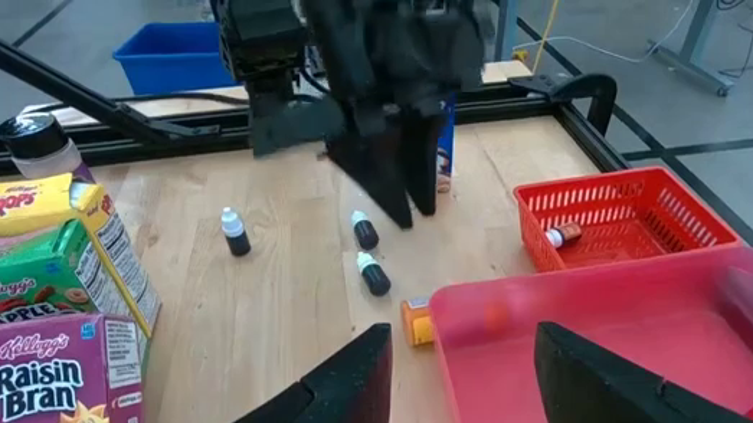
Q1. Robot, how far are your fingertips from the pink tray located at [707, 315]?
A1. The pink tray located at [707, 315] is 34.8 centimetres away.

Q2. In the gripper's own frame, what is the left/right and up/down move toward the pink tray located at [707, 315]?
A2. The alignment correction needed for the pink tray located at [707, 315] in the tool frame is 22.4 centimetres to the right and 11.7 centimetres down.

